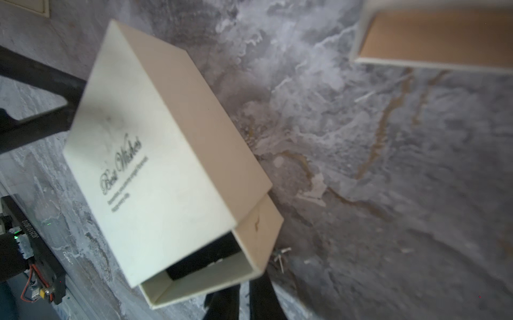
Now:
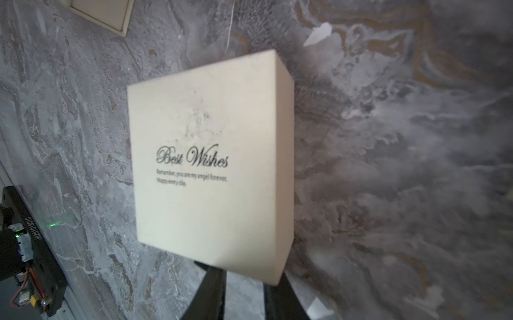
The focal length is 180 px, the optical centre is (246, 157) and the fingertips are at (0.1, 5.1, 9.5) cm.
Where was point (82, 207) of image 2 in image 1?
[58, 197]
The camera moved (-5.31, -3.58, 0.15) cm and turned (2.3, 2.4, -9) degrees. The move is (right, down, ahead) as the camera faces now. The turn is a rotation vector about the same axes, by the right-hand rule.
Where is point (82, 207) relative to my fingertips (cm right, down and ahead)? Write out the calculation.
Match in image 1: (58, 197)
Lens distortion: small
Corrected for the turn = (58, 197) rotated by (-2.3, -2.4, 9) degrees = (35, 174)
Shift in x = 35 - 82 = -47 px
Pixels from centre = 35 - 246 = -211 px
Depth = (focal length * move right - pixels from centre * move ahead) / shift = (180 * (-5.31) - (-211) * 0.15) / (-47) = (-955.8 - (-31.65)) / (-47) = -924.15 / (-47) = 19.7 cm
Right of the camera: about -18.0 cm
Down from the camera: about 5.1 cm
Offset = (right, down, depth) - fingertips = (-18.0, 5.1, 19.7) - (0.1, 5.1, 9.5) = (-18.1, 0.0, 10.2) cm
Would the fingertips close on that exact spot? no
